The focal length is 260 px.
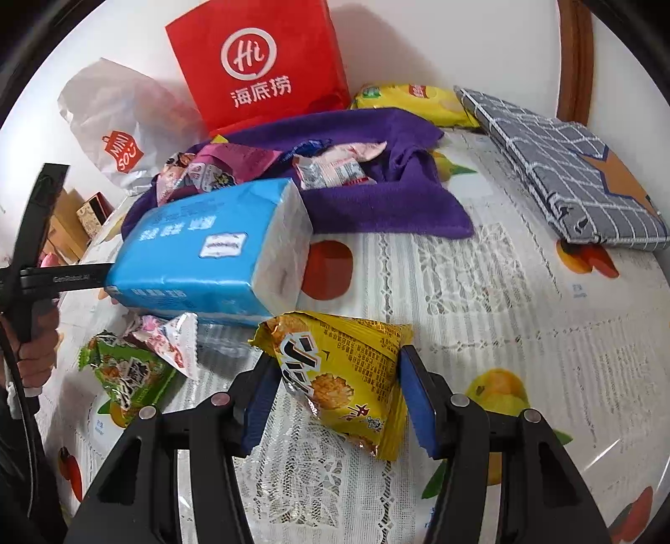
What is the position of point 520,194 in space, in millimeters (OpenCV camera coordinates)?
(173, -86, 193)

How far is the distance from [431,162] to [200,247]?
0.19 m

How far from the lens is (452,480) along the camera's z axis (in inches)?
1.69

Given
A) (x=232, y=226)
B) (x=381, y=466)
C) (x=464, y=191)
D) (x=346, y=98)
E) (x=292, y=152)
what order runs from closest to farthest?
(x=381, y=466) → (x=232, y=226) → (x=464, y=191) → (x=292, y=152) → (x=346, y=98)

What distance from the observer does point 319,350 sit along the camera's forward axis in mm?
94

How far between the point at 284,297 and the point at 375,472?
0.11m

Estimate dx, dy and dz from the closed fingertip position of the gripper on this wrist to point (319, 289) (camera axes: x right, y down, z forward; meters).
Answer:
(-0.015, -0.033, 0.041)

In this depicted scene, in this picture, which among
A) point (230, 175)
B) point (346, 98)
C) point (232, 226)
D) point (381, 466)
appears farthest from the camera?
point (346, 98)

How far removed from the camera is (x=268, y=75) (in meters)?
0.25

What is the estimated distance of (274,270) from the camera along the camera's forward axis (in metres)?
0.13

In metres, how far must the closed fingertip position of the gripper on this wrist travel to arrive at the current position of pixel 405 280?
0.07

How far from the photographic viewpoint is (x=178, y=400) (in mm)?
135

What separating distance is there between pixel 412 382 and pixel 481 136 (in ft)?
1.11

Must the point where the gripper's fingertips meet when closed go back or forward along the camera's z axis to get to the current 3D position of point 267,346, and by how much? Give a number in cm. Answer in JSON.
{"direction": "back", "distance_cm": 3.0}

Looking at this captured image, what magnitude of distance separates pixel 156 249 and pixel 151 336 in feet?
0.20

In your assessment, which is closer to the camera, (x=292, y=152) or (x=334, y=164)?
(x=334, y=164)

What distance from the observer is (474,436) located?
0.182 feet

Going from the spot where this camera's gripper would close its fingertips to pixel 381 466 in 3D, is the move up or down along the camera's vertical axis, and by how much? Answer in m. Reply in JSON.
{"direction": "down", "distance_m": 0.051}

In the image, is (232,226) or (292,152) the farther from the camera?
(292,152)

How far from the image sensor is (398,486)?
92 millimetres

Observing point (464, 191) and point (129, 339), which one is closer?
point (129, 339)

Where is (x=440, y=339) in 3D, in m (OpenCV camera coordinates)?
(0.057, 0.031, 0.136)

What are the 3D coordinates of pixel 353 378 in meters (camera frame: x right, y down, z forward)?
(0.005, 0.036, 0.094)

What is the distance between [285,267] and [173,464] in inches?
4.54

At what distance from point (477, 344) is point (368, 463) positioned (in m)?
0.09

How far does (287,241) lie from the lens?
0.15 m

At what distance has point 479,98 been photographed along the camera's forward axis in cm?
24.1
